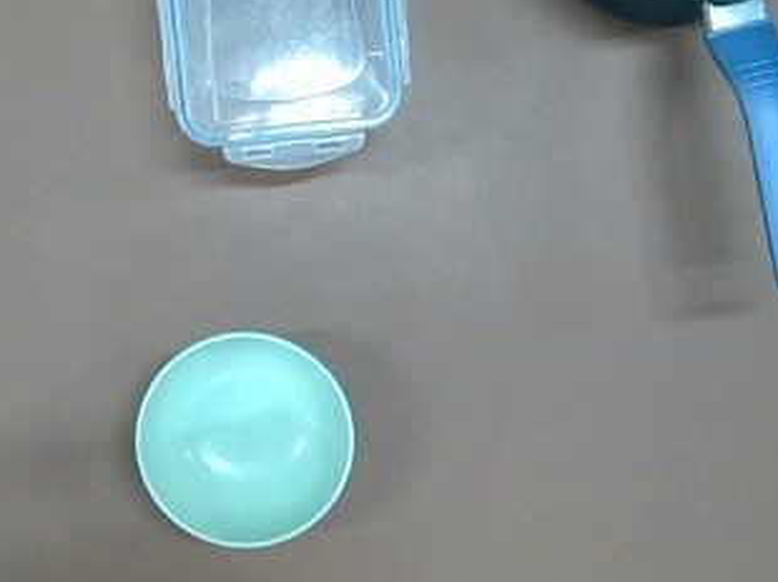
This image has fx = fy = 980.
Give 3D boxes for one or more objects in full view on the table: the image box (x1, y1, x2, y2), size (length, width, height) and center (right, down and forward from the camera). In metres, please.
- mint green bowl: [136, 331, 354, 549], [0.135, 0.135, 0.019], [-0.093, 0.097, 0.622] m

